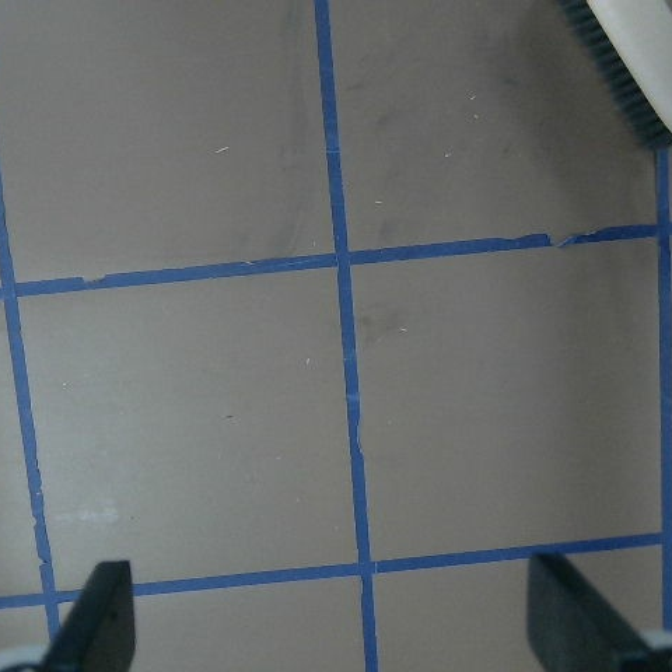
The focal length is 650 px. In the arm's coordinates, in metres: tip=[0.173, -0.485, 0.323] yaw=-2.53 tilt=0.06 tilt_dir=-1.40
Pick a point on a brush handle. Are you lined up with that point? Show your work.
Brush handle: at (643, 28)
Where the gripper would land: (287, 392)
Error right in the picture ~ 0.229 m
Error up in the picture ~ 0.235 m
Picture right, in the arm's axes = (cos(yaw), sin(yaw)) = (cos(-2.53), sin(-2.53)) = (-0.819, -0.574)
Picture up, in the arm's axes = (-sin(yaw), cos(yaw)) = (0.574, -0.819)
Move = error right * picture right + error up * picture up = 0.229 * (-0.819, -0.574) + 0.235 * (0.574, -0.819) = (-0.053, -0.324) m
New position = tip + move = (0.173, -0.485) + (-0.053, -0.324) = (0.120, -0.809) m
Length of the move = sqrt((-0.053)**2 + (-0.324)**2) = 0.328 m
Lined up (within 0.02 m)? 0.328 >= 0.02, so no
